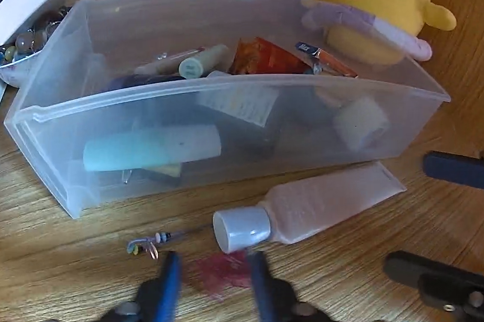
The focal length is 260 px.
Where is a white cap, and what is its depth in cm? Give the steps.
Location: (242, 228)
Edge pixels: (214, 235), (268, 218)
Size in pixels = √((268 - 214)² + (235 - 218)²) = 57 px
Physical size ≈ 2.8 cm
Depth = focal length × physical size / size in pixels = 260 × 2.8 / 57 = 12.8 cm
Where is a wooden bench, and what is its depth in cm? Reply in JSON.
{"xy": [46, 280], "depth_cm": 11.6}
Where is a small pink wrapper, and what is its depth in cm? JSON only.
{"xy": [223, 272], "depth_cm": 12.8}
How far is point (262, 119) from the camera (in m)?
0.116
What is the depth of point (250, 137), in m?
0.126
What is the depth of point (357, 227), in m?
0.148
